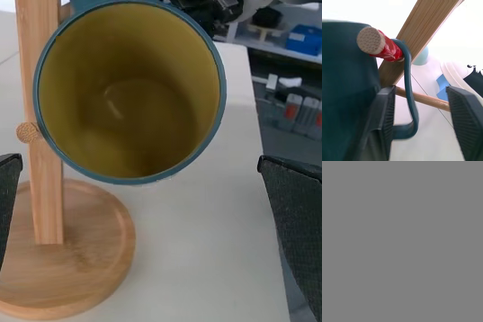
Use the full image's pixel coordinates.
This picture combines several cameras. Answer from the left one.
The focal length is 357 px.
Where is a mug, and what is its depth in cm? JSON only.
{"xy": [130, 92], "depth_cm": 19.1}
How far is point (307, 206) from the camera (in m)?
0.079
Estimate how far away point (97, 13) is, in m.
0.147
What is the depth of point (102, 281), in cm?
23.4
